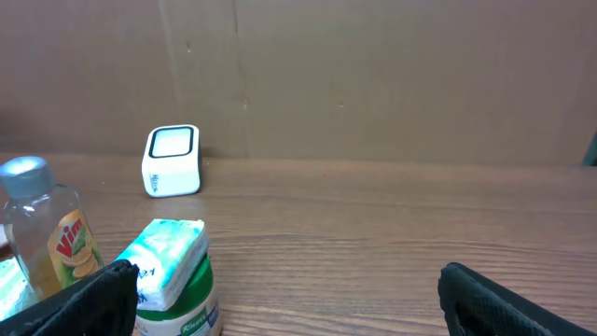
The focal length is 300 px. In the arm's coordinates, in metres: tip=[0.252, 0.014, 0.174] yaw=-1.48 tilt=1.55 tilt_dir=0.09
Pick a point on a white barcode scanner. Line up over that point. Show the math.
White barcode scanner: pixel (171, 166)
Spot straight below the gripper: below the picture
Error right in the picture ≈ -0.210 m
Error up in the picture ≈ 0.371 m
Picture right, in the arm's axes = (cos(yaw), sin(yaw)) = (cos(-1.48), sin(-1.48)) = (0.091, -0.996)
Picture up, in the arm's axes = (-sin(yaw), cos(yaw)) = (0.996, 0.091)
Move = error right × picture right + error up × picture up = -0.210 × (0.091, -0.996) + 0.371 × (0.996, 0.091) = (0.350, 0.243) m
Target = tip + move = (0.252, 0.014) + (0.350, 0.243) = (0.602, 0.257) m
Length of the move = √(0.350² + 0.243²) = 0.426 m
Lined up to begin with (within 0.02 m)? 0.426 ≥ 0.02, so no
